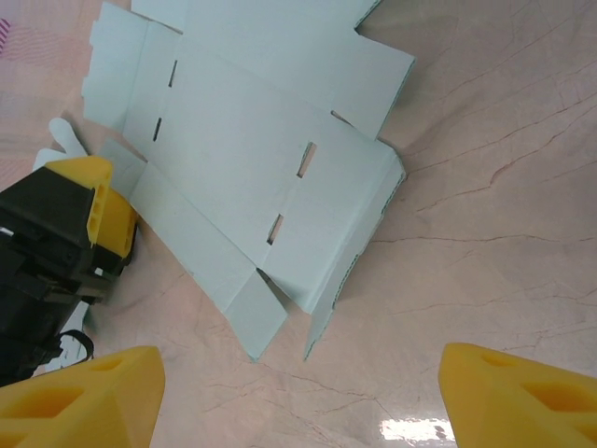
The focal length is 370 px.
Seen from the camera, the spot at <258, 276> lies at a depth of 8.8 inches.
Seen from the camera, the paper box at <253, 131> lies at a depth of 8.9 inches.
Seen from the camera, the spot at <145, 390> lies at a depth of 3.3 inches.
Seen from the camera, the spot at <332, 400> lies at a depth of 8.0 inches.
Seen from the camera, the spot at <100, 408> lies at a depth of 2.6 inches.
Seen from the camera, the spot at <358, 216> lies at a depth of 7.2 inches.
